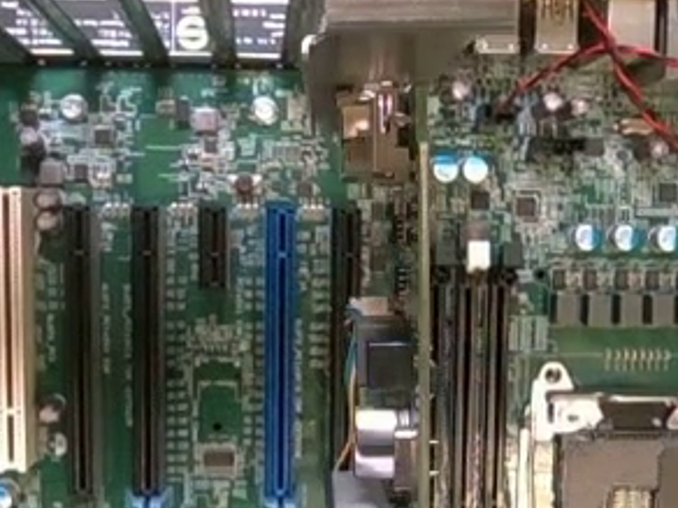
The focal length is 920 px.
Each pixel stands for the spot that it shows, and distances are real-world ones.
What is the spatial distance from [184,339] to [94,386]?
0.032 m

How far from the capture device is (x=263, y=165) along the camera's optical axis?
285 mm

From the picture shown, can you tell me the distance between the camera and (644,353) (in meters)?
0.297

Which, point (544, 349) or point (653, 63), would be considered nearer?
point (653, 63)

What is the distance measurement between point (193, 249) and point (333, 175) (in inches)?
1.93

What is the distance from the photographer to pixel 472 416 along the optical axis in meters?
0.291

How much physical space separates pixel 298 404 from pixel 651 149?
134 mm

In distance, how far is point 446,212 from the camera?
291 mm

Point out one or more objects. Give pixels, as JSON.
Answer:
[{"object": "gpu", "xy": [386, 430]}]

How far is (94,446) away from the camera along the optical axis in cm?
27.9

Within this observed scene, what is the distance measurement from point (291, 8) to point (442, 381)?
12.7cm

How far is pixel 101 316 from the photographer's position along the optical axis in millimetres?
280

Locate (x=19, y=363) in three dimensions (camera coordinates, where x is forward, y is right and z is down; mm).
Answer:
(266, -95, 32)

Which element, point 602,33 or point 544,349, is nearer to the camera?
point 602,33

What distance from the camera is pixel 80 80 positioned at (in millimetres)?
280

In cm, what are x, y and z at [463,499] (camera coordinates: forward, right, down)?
(28.9, 4.0, 7.9)

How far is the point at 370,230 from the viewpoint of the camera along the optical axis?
0.287m
